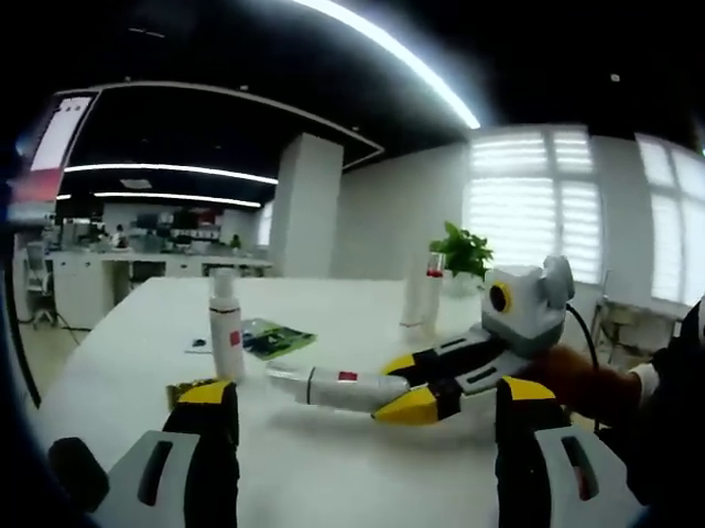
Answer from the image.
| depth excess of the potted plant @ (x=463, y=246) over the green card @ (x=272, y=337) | 0.72 m |
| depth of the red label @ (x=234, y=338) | 0.20 m |
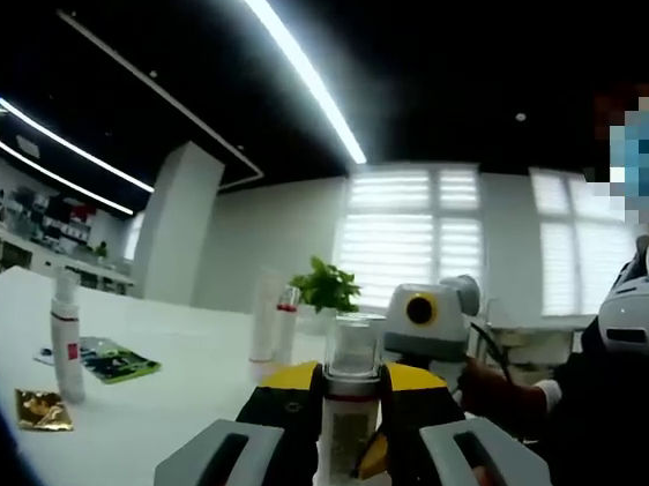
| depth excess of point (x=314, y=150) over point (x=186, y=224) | 0.43 m |
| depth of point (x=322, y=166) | 3.29 m |
